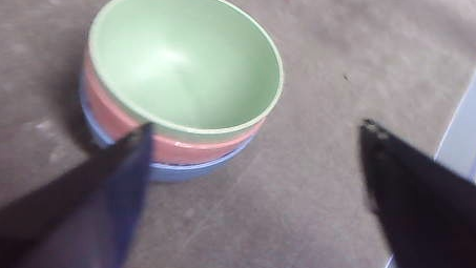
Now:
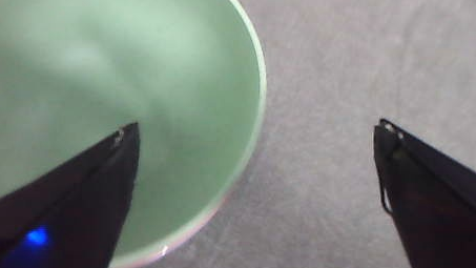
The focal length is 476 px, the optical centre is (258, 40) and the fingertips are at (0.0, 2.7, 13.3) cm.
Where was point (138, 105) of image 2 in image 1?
[186, 99]
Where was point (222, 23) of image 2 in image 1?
[258, 60]
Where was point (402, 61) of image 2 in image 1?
[351, 137]
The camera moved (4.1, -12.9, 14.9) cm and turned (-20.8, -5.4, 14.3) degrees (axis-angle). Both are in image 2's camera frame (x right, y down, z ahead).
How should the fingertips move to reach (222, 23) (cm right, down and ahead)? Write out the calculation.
Same point in image 1: (258, 60)
Lens distortion: small
Corrected for the turn = (258, 60) rotated by (20.8, 5.4, -14.3) degrees = (287, -123)
Parallax in y = -123 − 23 = -146 px
Pixels from centre = -123 − 40 = -163 px
Depth = (focal length × move down − pixels from centre × move ahead) ÷ parallax = (476 × (-12.9) − (-163) × 14.9) ÷ (-146) = (-6140.4 − (-2428.7)) ÷ (-146) = -3711.7 ÷ (-146) = 25.4 cm
Right of the camera = (x − centre x) × depth ÷ focal length = (222 − 258) × 25.4 ÷ 476 = -1.9 cm
Down from the camera = (y − centre y) × depth ÷ focal length = (23 − 40) × 25.4 ÷ 476 = -0.9 cm
Offset = (right, down, depth) − fingertips = (-1.9, -0.9, 25.4) − (0.0, 2.7, 13.3) = (-1.9, -3.6, 12.1) cm
Would closing now pinch that exact spot? no
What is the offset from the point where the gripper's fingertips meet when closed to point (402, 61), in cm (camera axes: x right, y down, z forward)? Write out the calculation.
Same point in image 1: (351, 137)
Lens distortion: small
Corrected for the turn = (351, 137) rotated by (20.8, 5.4, -14.3) degrees = (399, -69)
Parallax in y = -69 − 61 = -130 px
Pixels from centre = -69 − 40 = -109 px
Depth = (focal length × move down − pixels from centre × move ahead) ÷ parallax = (476 × (-12.9) − (-109) × 14.9) ÷ (-130) = (-6140.4 − (-1624.1)) ÷ (-130) = -4516.3 ÷ (-130) = 34.7 cm
Right of the camera = (x − centre x) × depth ÷ focal length = (402 − 258) × 34.7 ÷ 476 = 10.5 cm
Down from the camera = (y − centre y) × depth ÷ focal length = (61 − 40) × 34.7 ÷ 476 = 1.5 cm
Offset = (right, down, depth) − fingertips = (10.5, 1.5, 34.7) − (0.0, 2.7, 13.3) = (10.5, -1.2, 21.4) cm
Would closing now pinch that exact spot? no
